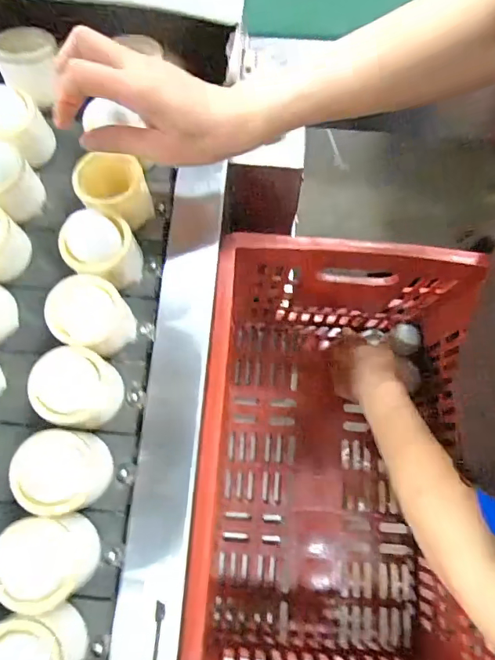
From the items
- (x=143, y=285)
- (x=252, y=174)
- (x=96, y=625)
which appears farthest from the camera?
(x=252, y=174)

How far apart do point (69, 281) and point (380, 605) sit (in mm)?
542

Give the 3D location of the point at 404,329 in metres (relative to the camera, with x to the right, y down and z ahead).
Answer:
(0.218, -0.001, 0.610)

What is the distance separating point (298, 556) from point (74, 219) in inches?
19.46

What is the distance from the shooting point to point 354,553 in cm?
58.5

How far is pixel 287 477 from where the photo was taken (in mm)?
608

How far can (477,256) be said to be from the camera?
0.45 metres

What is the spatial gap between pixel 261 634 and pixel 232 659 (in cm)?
4.7

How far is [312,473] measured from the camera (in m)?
0.61

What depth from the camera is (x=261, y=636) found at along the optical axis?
556 mm

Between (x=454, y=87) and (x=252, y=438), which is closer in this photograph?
(x=454, y=87)

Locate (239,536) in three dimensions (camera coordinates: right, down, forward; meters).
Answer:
(-0.011, 0.277, 0.589)

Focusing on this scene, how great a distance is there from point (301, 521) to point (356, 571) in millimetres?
97

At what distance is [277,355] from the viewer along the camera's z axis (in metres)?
0.66

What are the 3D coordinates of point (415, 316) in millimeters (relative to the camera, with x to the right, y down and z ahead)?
(233, -19, 607)

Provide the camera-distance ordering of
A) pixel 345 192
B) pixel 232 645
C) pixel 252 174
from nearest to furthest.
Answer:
pixel 252 174
pixel 232 645
pixel 345 192

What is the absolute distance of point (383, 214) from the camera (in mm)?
1525

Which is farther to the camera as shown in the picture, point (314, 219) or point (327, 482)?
point (314, 219)

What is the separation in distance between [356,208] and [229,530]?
1220mm

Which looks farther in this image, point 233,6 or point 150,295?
point 233,6

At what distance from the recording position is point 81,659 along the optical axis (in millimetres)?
333

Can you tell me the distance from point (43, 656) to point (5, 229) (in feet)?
1.14

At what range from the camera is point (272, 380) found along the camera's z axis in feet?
2.14
